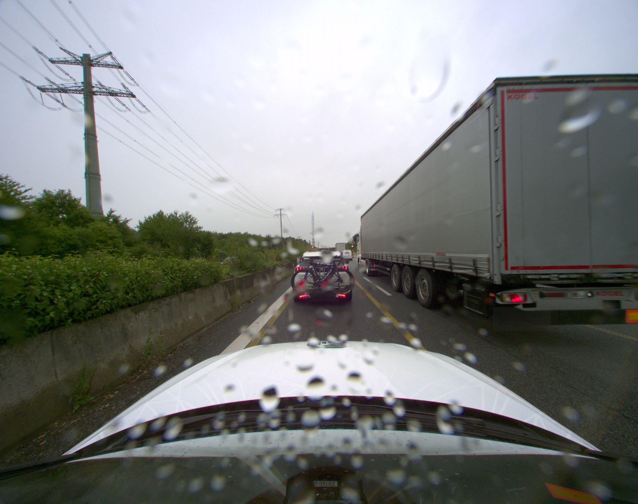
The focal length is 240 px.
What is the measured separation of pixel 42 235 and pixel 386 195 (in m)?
28.3

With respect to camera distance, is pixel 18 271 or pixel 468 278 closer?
pixel 18 271

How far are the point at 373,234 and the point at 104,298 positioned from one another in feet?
37.0

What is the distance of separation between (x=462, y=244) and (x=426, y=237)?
4.98ft

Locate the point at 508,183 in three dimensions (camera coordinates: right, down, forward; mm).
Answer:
(2574, -917, 3320)

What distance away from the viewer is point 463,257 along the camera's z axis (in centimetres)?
436

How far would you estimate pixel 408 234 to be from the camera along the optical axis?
288 inches

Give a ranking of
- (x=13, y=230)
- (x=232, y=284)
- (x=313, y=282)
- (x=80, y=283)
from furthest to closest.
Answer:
(x=13, y=230), (x=232, y=284), (x=313, y=282), (x=80, y=283)

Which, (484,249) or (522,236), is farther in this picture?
(484,249)

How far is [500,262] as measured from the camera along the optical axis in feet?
11.0

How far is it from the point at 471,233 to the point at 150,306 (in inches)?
209

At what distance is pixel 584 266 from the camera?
320 centimetres

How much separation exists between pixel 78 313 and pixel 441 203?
6049 millimetres

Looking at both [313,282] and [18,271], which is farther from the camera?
[313,282]

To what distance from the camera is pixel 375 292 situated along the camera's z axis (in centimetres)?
874

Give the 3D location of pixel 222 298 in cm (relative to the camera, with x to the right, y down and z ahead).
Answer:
(-254, 120, 599)

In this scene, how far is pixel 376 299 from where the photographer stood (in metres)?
7.44

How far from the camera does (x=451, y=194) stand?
4743 mm

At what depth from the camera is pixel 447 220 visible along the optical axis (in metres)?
4.89

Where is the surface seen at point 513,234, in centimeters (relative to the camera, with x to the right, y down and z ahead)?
(259, -22, 325)

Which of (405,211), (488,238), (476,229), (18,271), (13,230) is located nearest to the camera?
(18,271)

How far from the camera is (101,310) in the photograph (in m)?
2.83

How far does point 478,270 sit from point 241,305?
579cm
